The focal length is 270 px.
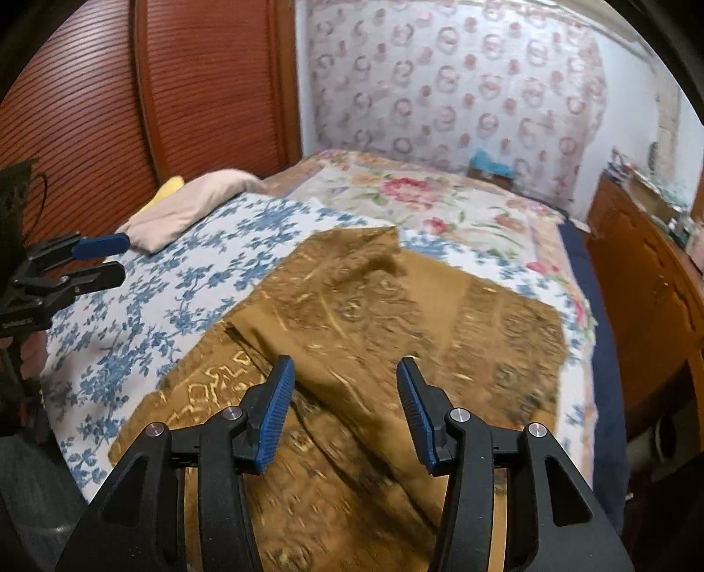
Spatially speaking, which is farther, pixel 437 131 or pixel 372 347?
pixel 437 131

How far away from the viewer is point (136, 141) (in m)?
0.595

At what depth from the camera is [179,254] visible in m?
0.335

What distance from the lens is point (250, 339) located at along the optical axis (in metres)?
0.195

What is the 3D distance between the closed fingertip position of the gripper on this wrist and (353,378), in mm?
46

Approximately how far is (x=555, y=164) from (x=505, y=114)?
0.495 m

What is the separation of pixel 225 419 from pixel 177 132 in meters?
1.039

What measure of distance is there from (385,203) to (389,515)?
1001 mm

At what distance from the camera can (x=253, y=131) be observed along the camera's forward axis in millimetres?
1032

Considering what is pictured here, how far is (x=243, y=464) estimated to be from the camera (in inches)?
2.43

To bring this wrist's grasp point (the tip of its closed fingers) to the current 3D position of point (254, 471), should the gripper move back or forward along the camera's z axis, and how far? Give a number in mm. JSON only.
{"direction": "back", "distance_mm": 67}

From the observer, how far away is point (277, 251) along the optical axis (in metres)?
0.330

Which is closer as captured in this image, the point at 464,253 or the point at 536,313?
the point at 536,313

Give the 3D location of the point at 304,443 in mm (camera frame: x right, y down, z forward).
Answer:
(-26, 98, 155)

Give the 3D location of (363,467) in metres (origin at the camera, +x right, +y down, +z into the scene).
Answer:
(0.011, 0.106, 0.138)

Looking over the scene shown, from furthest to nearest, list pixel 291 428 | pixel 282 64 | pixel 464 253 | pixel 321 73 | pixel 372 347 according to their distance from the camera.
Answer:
pixel 321 73
pixel 282 64
pixel 464 253
pixel 372 347
pixel 291 428

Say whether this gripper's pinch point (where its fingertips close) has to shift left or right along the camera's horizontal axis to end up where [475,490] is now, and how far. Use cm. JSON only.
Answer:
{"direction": "right", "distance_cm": 2.9}

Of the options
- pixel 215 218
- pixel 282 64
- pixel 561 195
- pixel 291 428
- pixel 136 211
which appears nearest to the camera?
pixel 291 428

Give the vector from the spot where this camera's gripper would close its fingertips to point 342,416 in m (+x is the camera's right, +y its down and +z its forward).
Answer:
(-0.003, 0.045, 0.035)

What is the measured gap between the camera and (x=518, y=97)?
3.860 feet

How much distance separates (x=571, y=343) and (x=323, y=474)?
27.1 cm

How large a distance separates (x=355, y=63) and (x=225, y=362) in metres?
2.202

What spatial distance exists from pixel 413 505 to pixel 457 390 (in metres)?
0.094

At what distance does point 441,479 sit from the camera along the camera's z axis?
0.392 feet

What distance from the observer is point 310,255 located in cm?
27.9

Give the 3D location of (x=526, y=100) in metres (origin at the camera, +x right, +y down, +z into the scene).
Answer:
(1.218, -1.284, 1.152)

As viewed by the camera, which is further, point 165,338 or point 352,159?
point 352,159
